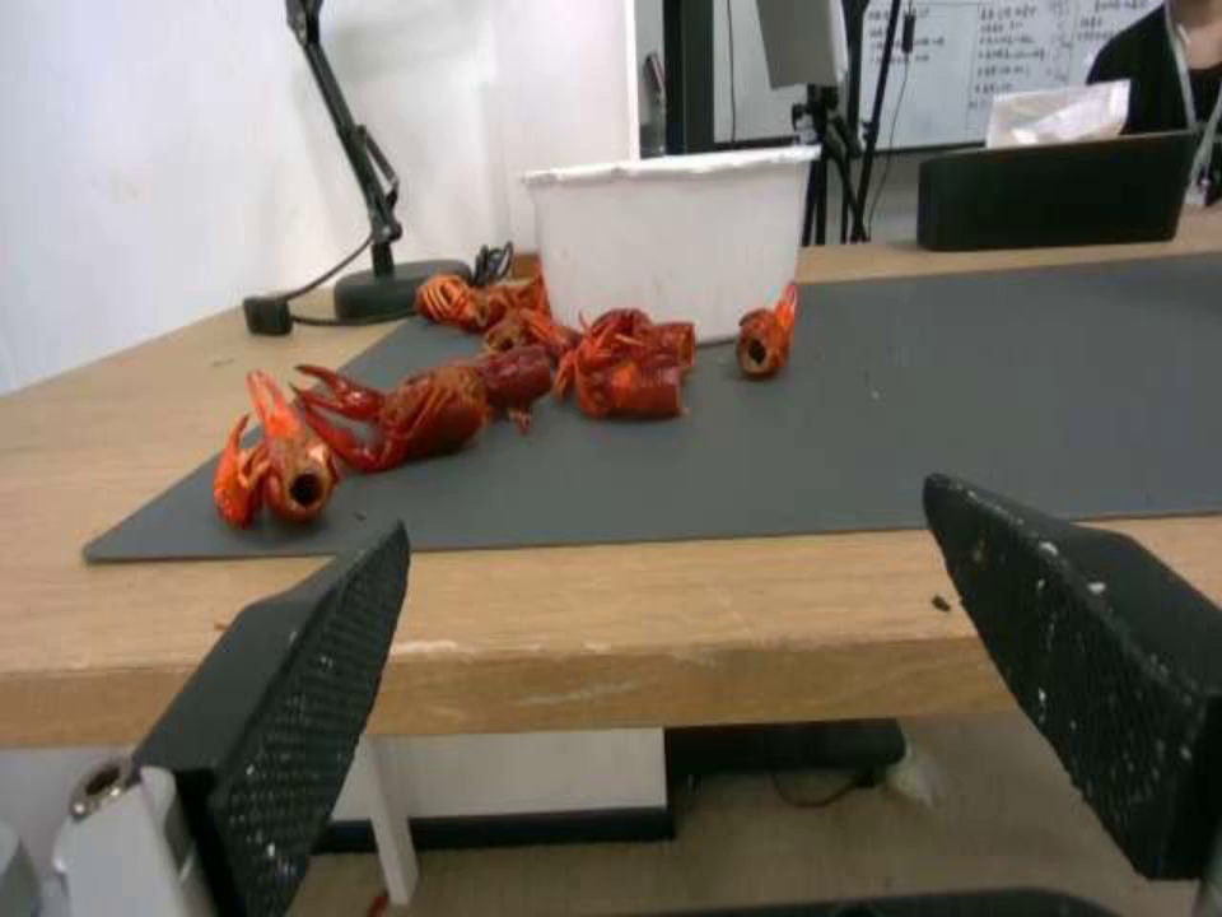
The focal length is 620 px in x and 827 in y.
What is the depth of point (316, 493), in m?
0.24
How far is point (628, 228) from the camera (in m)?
0.39
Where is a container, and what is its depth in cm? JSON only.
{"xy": [676, 237], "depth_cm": 38.8}
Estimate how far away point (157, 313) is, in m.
0.85
